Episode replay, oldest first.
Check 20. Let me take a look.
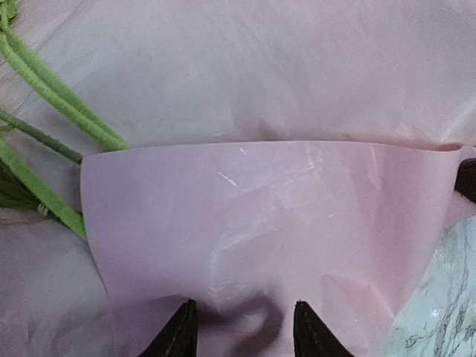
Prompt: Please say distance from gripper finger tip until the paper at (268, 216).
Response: 4.4 centimeters.

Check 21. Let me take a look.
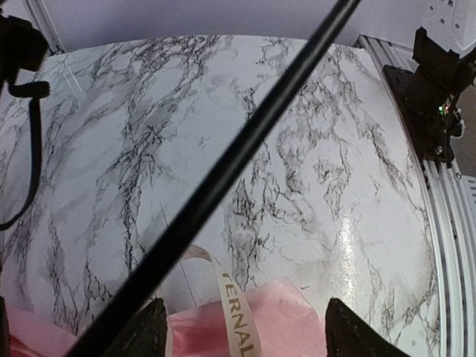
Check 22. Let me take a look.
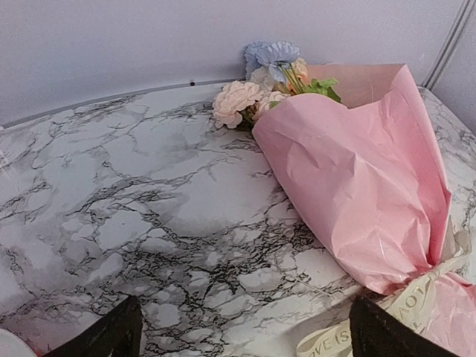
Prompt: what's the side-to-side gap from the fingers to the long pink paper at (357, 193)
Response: Right 9.3 centimeters.

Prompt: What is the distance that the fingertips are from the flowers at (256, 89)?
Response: 28.3 centimeters.

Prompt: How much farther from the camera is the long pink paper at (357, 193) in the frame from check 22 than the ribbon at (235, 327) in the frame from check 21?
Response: 6.9 centimeters.

